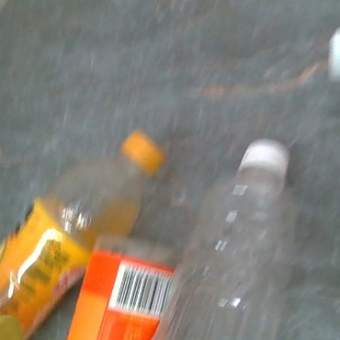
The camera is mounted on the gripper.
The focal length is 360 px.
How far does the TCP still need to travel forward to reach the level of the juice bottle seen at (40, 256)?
Around 11.7 cm.
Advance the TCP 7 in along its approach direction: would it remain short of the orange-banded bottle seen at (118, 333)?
No.
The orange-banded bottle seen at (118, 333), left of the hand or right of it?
Left.
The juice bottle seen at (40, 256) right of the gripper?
No.
